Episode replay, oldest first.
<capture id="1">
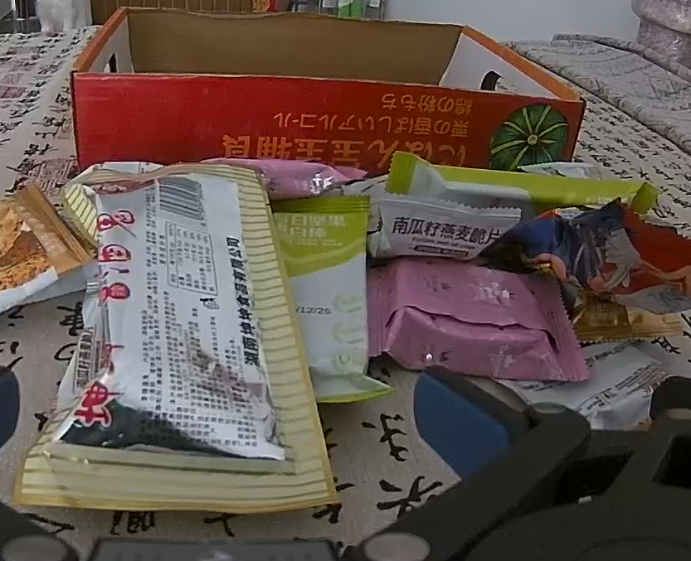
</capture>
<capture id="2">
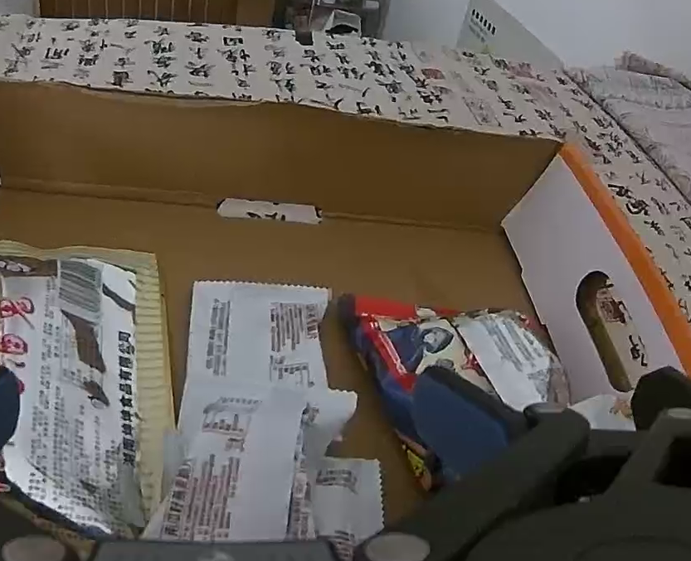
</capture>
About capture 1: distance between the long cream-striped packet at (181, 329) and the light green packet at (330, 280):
3.1 inches.
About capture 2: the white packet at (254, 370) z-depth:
9.8 inches.
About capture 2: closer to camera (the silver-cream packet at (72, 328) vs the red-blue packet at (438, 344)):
The silver-cream packet.
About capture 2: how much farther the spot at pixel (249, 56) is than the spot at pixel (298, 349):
8.9 inches.
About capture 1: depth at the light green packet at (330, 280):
10.3 inches.
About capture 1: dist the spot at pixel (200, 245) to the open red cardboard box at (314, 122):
5.7 inches.
